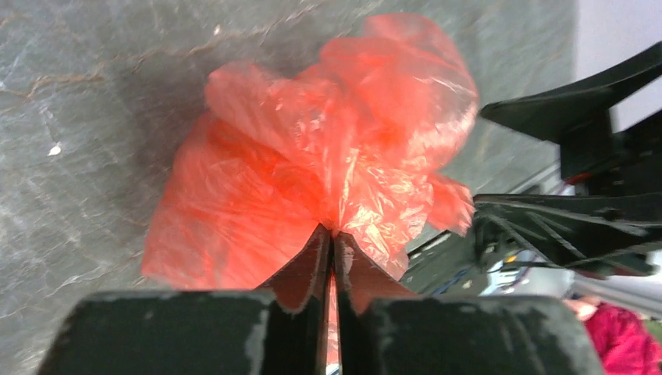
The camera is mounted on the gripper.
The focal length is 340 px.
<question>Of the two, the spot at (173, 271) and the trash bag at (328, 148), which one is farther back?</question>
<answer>spot at (173, 271)</answer>
